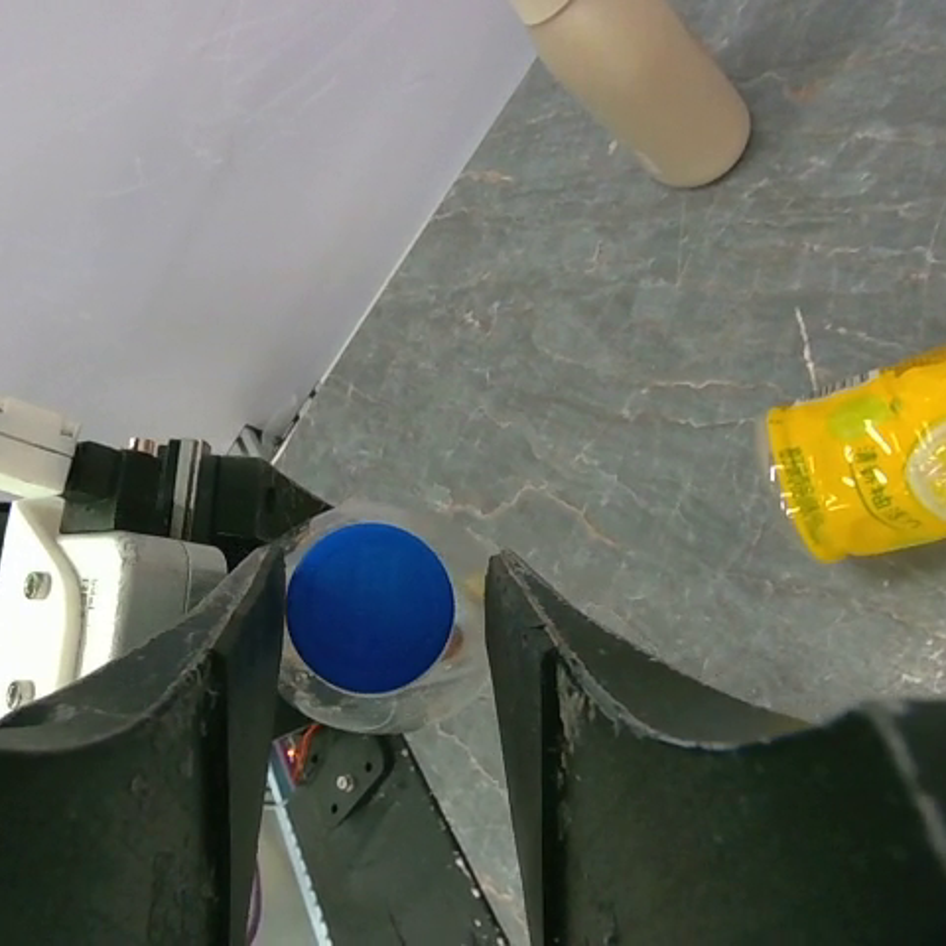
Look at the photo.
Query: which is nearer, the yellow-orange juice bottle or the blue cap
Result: the blue cap
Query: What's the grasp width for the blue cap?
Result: 1 inch
